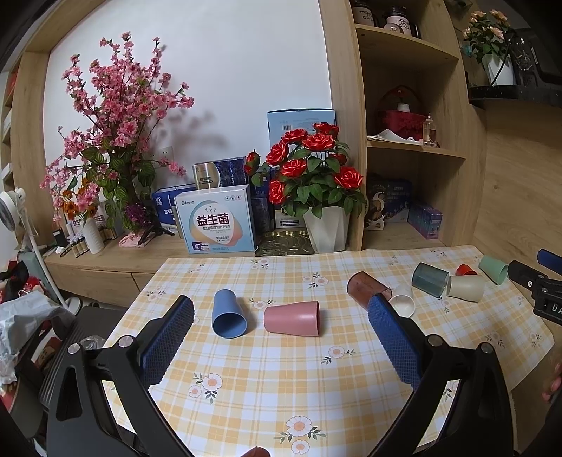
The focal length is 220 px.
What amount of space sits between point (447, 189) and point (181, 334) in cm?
93.5

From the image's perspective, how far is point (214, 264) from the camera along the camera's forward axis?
683mm

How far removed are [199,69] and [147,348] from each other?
110.1cm

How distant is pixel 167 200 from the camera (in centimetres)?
92.4

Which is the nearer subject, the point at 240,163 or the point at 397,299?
the point at 397,299

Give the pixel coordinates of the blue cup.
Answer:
(229, 314)

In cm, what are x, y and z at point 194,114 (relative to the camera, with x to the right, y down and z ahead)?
(-39.6, -55.4, 84.3)

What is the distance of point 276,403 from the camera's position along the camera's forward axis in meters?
0.275

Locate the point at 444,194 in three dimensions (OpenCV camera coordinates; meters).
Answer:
(0.664, -0.158, 0.678)

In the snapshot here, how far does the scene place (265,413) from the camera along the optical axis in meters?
0.258

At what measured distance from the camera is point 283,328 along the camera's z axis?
1.288 ft

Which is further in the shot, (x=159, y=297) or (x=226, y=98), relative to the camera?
(x=226, y=98)

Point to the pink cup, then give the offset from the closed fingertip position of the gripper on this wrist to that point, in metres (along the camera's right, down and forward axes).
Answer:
(292, 318), offset (0.025, 0.125, 0.256)

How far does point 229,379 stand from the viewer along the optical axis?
0.321m

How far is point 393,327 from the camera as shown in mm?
82

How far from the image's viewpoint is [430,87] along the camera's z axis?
1.902 feet

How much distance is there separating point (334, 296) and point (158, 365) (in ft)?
1.604

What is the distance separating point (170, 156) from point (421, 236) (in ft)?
4.018

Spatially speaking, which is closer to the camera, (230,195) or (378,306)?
(378,306)
